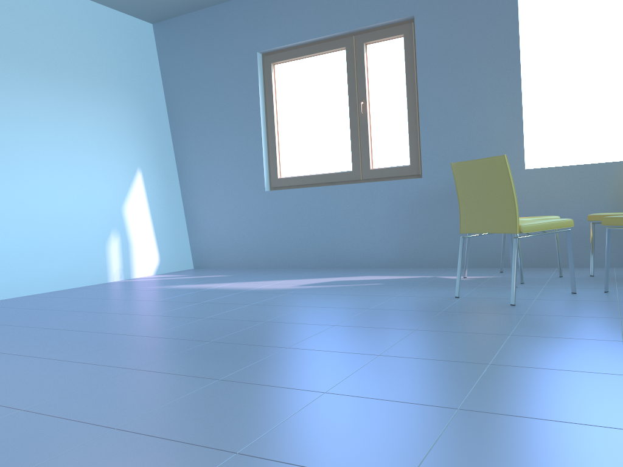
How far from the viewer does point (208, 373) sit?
1.68 metres

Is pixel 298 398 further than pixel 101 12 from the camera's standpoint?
No

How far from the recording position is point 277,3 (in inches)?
188

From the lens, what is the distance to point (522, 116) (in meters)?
3.86

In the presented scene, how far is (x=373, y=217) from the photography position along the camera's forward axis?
14.6 ft

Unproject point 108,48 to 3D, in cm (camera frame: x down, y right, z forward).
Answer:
(-169, -185, 492)

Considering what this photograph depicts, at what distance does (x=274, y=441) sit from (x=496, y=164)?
6.01 feet

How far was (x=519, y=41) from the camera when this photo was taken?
3.84 m

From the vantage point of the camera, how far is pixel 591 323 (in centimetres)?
206

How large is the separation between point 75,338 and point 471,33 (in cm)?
338

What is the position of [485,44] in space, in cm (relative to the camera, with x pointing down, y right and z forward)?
(-139, 127, 395)

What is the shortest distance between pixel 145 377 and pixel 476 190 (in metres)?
1.78

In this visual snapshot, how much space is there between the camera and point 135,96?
16.8 feet

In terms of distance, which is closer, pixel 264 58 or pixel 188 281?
pixel 188 281

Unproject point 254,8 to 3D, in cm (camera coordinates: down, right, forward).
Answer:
(-204, -52, 489)

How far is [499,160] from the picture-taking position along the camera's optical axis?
2.50 meters

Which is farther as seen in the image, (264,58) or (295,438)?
(264,58)

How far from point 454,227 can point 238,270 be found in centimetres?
199

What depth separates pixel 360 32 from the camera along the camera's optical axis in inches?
177

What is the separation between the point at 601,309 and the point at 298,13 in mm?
3529

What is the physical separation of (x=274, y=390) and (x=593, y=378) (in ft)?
2.79

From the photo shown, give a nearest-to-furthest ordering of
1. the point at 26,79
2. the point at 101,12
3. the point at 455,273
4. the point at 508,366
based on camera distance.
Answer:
the point at 508,366, the point at 455,273, the point at 26,79, the point at 101,12

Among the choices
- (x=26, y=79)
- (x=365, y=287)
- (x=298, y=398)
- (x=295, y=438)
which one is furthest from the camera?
(x=26, y=79)
